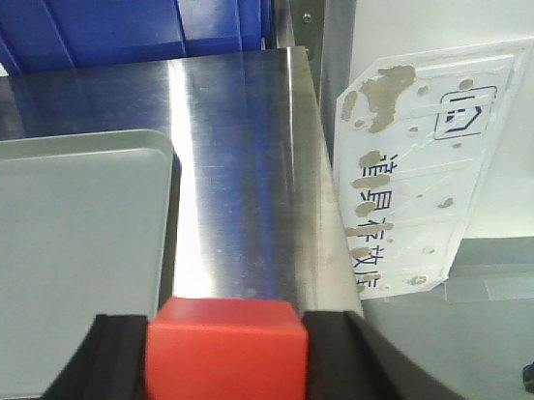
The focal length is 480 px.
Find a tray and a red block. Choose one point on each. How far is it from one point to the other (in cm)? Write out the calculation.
Tray: at (31, 262), depth ≈ 36.4 cm
Red block: at (226, 373), depth ≈ 9.5 cm
Difference in the image plane ≈ 14.5 cm
Depth difference = 36.4 - 9.5 = 26.9 cm
Distance = √(difference in the image plane² + depth difference²) = √(14.5² + 26.9²) = 30.6 cm
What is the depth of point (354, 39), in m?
0.750
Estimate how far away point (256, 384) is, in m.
0.095
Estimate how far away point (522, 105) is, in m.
0.846
